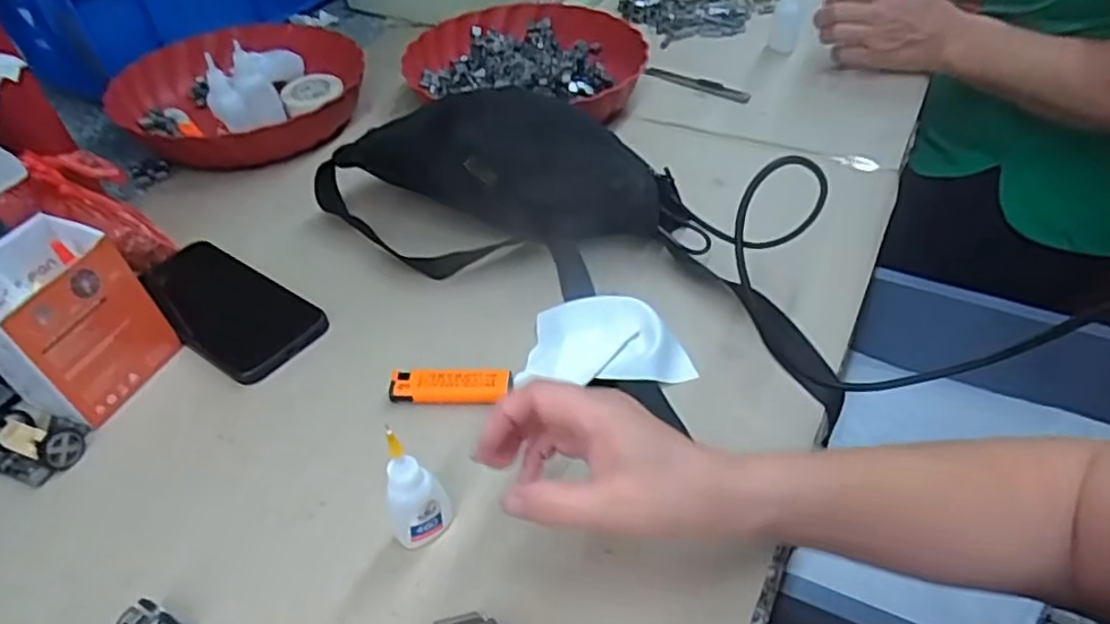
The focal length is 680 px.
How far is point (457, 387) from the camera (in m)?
0.45
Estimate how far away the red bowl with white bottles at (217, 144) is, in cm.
70.0
